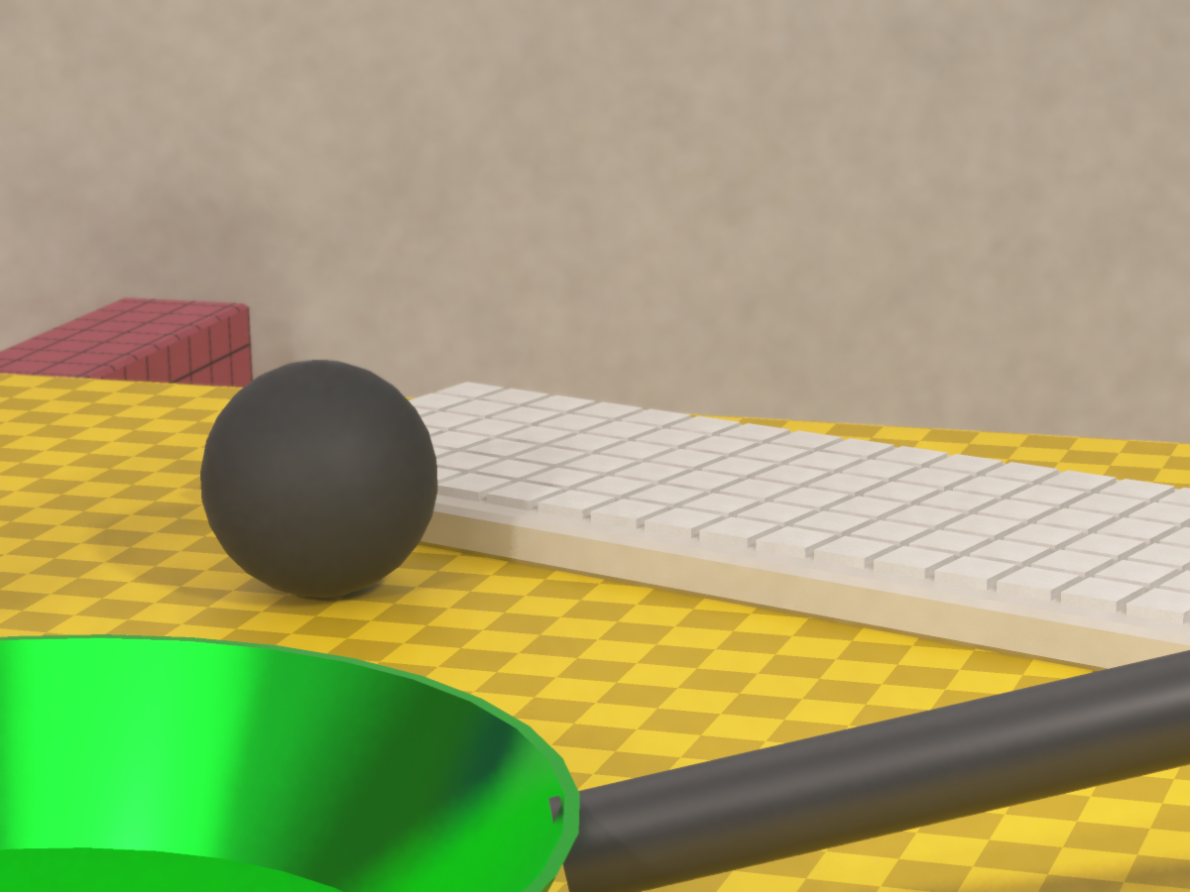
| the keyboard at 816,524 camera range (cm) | 90.9 |
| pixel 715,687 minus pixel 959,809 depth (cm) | 20.3 |
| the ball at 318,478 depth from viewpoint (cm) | 87.4 |
